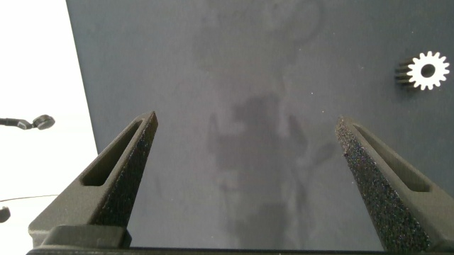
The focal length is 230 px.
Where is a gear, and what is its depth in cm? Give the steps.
Position in the image: (423, 71)
Edges: (423, 53), (423, 89)
Apparent size = 89 - 53 = 36 px
Actual size ≈ 4.1 cm
Distance from the camera = focal length * actual size / apparent size = 230 * 4.1 / 36 = 26.2 cm
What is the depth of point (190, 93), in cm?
32.3
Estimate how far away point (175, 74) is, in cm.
32.2
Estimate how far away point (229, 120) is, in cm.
32.2
